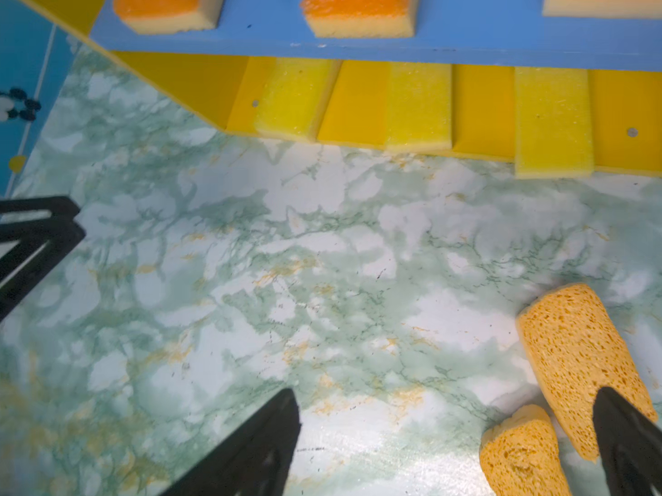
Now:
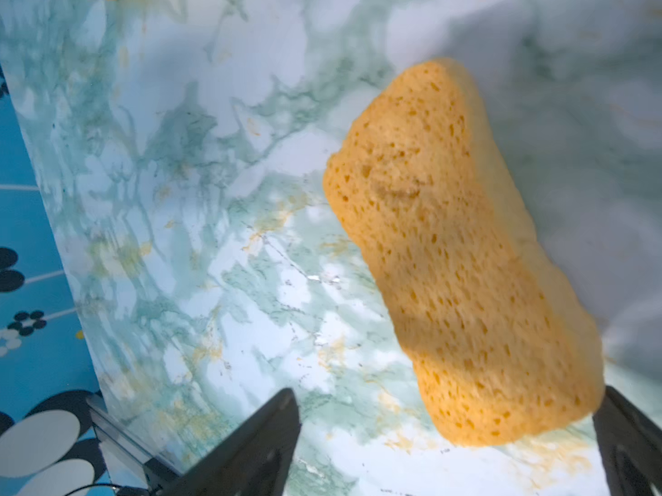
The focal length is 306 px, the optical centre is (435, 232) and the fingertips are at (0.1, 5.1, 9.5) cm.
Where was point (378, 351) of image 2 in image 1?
[330, 348]
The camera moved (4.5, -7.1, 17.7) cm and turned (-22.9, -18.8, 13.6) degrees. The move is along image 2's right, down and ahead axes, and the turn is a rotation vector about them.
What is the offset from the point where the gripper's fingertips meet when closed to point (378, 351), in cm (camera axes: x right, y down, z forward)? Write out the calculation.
In image 1: (330, 348)
Lens distortion: small
Without the rotation = (330, 348) rotated by (22.9, 18.8, -13.6) degrees = (451, 226)
Disparity in y = 226 - 351 = -125 px
Pixels from centre = 226 - 232 = -6 px
Depth = (focal length * move down - pixels from centre * move ahead) / disparity = (306 * (-7.1) - (-6) * 17.7) / (-125) = (-2172.6 - (-106.2)) / (-125) = -2066.4 / (-125) = 16.5 cm
Right of the camera ~ -3.1 cm
Down from the camera ~ 6.0 cm
Offset = (right, down, depth) - fingertips = (-3.1, 6.0, 16.5) - (0.1, 5.1, 9.5) = (-3.2, 0.9, 7.0) cm
Would closing now pinch that exact spot? no
